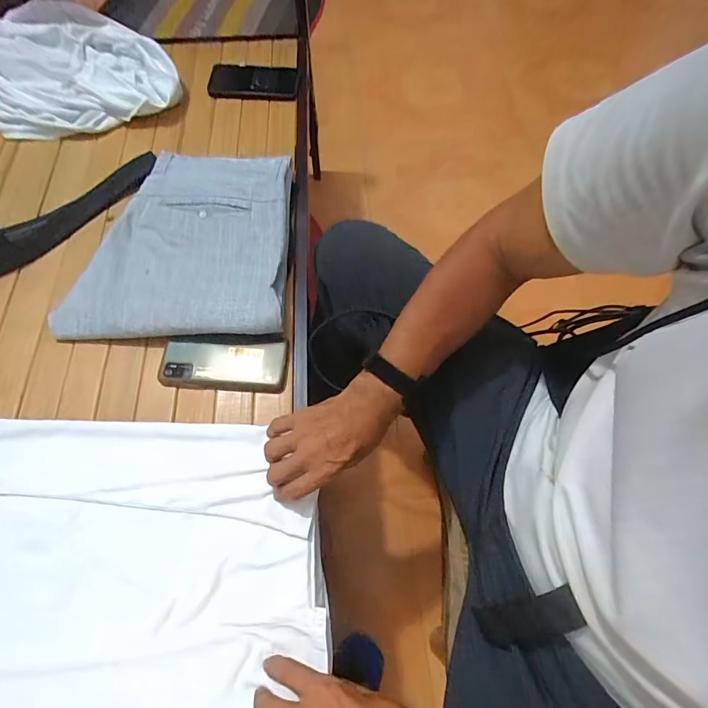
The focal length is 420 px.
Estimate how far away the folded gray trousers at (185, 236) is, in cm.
59.9
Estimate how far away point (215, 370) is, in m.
0.546
